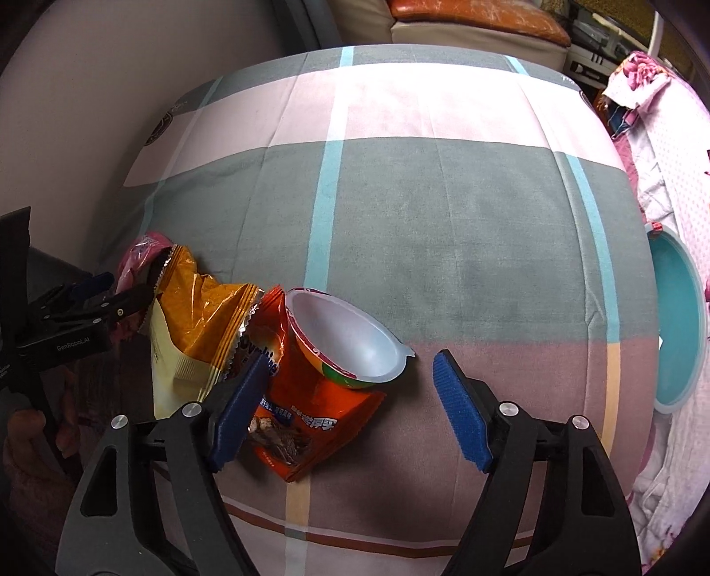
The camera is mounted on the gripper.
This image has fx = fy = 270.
- point (329,117) camera depth (cm): 21
- point (184,328) camera depth (cm): 13
- lens-to-point (382,218) distance (cm): 17
- point (510,211) z-depth (cm): 16
- point (132,311) observed depth (cm): 15
